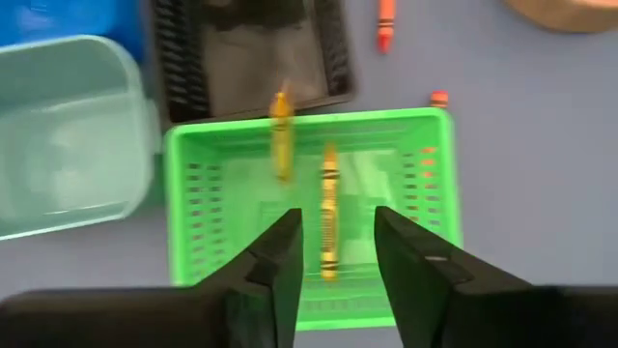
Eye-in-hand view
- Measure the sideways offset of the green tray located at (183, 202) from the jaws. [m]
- Left 0.078m
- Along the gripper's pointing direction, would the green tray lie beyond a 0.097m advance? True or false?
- False
